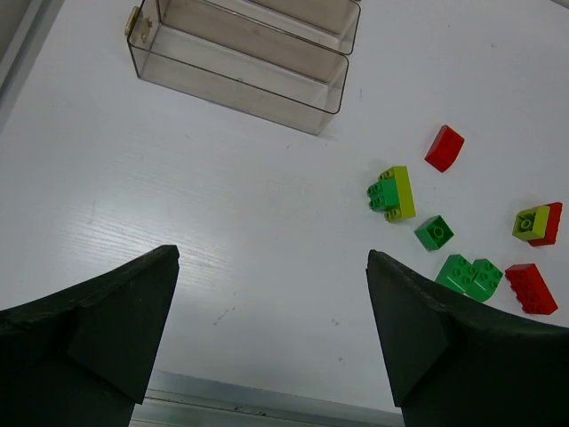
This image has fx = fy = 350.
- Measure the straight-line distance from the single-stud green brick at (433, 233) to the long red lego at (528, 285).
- about 14.6 centimeters
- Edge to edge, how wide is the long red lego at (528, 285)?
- about 3.7 centimeters
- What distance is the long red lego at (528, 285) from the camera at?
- about 44.1 centimeters
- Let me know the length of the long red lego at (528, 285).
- about 6.7 centimeters
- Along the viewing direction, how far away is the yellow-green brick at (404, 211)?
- about 40.9 centimeters
